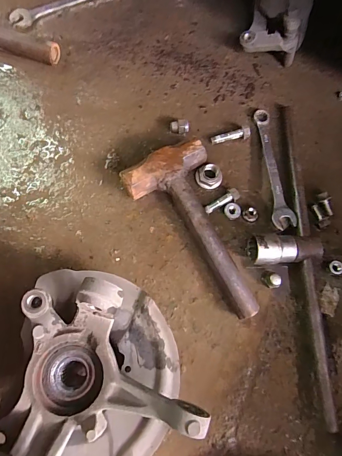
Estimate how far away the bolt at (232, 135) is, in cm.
49.2
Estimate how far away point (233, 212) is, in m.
0.459
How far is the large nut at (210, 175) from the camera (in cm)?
47.2
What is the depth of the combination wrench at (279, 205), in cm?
47.7
